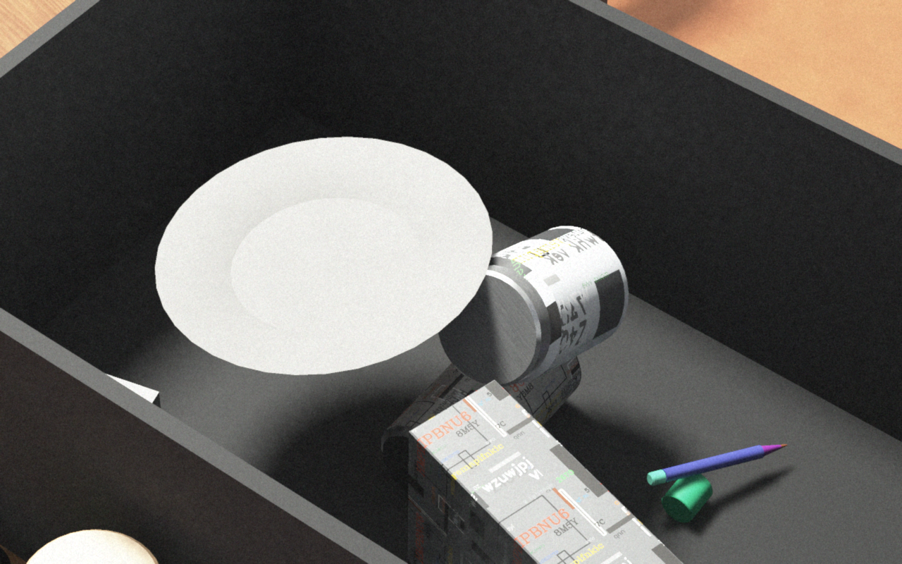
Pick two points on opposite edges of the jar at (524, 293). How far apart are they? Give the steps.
Real size ≈ 7.2 cm
Opposite edges: (501, 250), (562, 362)
Apparent size = √((562 - 501)² + (362 - 250)²) = 128 px
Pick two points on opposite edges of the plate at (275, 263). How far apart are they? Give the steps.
Real size ≈ 19.1 cm
Opposite edges: (156, 283), (491, 228)
Apparent size = √((491 - 156)² + (283 - 228)²) = 339 px
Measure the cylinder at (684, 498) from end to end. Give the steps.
Real size ≈ 3.1 cm
Opposite edges: (670, 516), (704, 476)
Apparent size = √((704 - 670)² + (516 - 476)²) = 52 px
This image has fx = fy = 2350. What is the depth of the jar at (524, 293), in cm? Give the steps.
Depth = focal length · real size / apparent size = 2350 · 7.2 / 128 = 132.2 cm
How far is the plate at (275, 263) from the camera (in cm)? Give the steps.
Depth = focal length · real size / apparent size = 2350 · 19.1 / 339 = 132.4 cm
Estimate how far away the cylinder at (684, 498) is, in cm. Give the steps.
Depth = focal length · real size / apparent size = 2350 · 3.1 / 52 = 140.1 cm
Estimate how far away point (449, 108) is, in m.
1.52
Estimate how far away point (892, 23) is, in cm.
298.2
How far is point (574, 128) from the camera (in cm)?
145.4
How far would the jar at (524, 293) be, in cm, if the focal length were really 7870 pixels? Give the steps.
Depth = focal length · real size / apparent size = 7870 · 7.2 / 128 = 442.7 cm
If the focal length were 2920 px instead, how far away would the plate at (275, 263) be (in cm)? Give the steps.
Depth = focal length · real size / apparent size = 2920 · 19.1 / 339 = 164.5 cm
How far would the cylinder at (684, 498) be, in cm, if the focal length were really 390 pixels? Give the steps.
Depth = focal length · real size / apparent size = 390 · 3.1 / 52 = 23.2 cm
